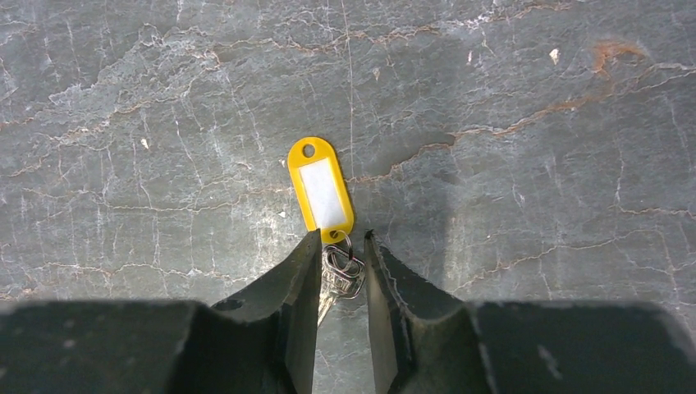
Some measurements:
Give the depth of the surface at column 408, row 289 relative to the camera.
8.5 cm
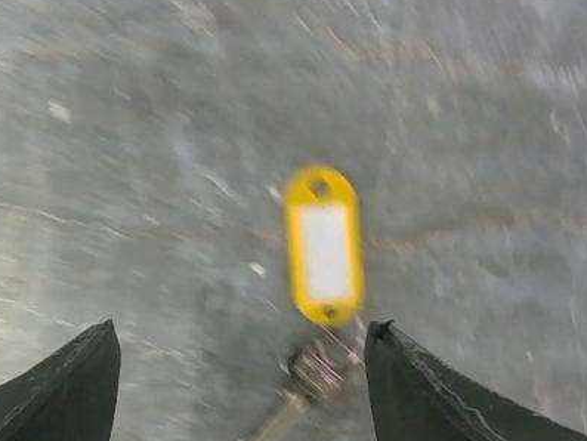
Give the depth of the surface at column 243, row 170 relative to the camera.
20.3 cm
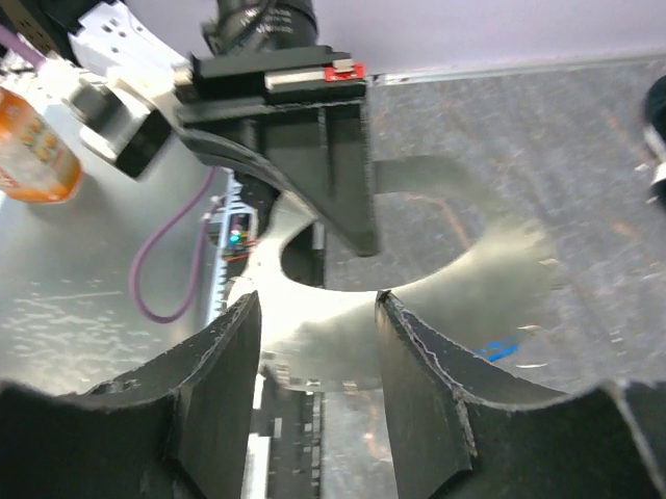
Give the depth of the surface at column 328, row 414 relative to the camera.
43.8 cm
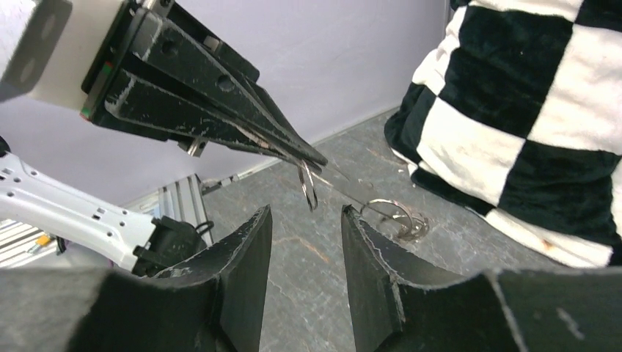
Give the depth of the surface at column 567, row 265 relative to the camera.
42.5 cm
